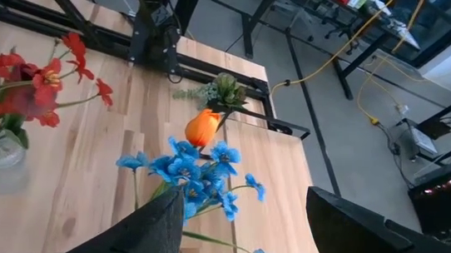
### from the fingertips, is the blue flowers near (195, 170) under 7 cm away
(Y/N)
N

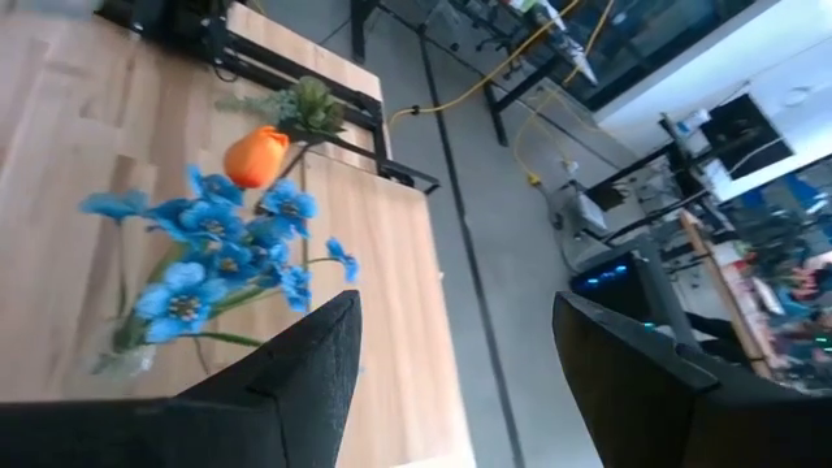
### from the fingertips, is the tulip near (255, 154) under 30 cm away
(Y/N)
Y

